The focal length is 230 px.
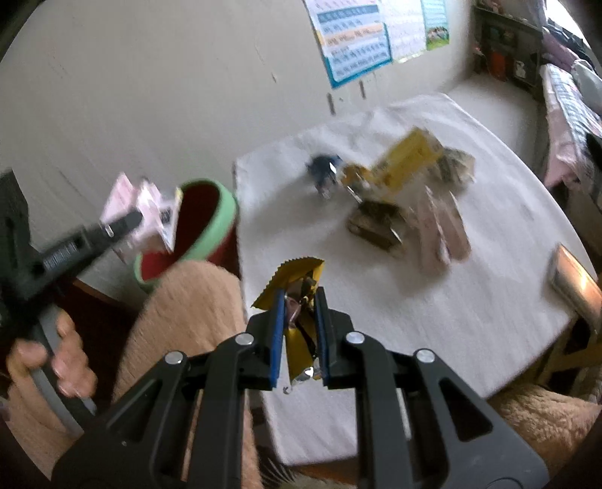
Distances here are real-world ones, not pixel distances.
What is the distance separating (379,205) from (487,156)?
254 mm

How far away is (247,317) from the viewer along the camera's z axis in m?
0.27

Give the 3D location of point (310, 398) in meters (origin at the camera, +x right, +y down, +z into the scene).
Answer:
(0.011, 0.173, 0.203)

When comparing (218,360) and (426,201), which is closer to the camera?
(218,360)

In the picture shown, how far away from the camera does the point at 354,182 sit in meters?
0.30

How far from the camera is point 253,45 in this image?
434 millimetres

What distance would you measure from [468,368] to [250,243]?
0.33m

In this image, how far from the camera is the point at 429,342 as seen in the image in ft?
0.65

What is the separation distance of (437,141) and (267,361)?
301 millimetres

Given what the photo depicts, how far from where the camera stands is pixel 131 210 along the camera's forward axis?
0.525 ft

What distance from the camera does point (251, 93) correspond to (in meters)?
0.53

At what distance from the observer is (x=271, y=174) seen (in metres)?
0.41

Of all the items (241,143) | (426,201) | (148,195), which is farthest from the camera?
(241,143)

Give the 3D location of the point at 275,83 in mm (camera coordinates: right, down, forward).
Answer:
(-68, -429, 545)

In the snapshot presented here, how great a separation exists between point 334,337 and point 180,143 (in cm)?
58.3

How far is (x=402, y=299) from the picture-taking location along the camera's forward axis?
0.769 ft

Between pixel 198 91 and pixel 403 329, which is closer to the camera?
pixel 403 329

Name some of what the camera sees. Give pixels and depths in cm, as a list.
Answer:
- blue wrapper [324,169]: 29.1 cm
- white table [489,293]: 19.7 cm
- carton [149,219]: 17.7 cm
- tan plush cover [188,309]: 22.3 cm
- crumpled gold foil wrapper [297,275]: 12.1 cm
- dark box [376,226]: 27.1 cm
